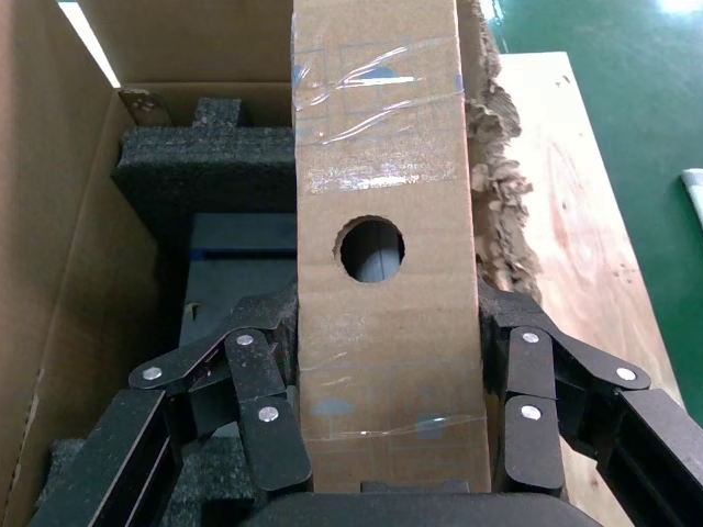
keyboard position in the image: not in the image
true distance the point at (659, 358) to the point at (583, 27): 1.09 m
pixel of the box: (380, 254)
